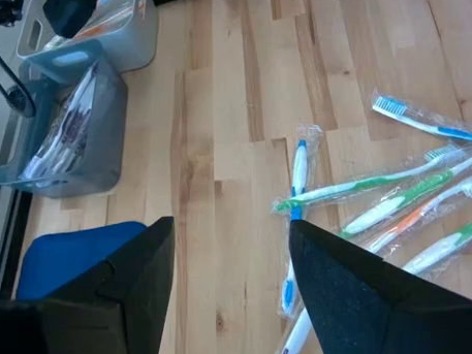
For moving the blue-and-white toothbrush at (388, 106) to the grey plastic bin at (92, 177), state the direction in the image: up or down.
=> Down
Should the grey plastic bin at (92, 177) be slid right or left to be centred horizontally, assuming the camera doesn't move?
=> Right
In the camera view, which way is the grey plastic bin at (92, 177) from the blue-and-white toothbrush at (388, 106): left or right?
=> Left
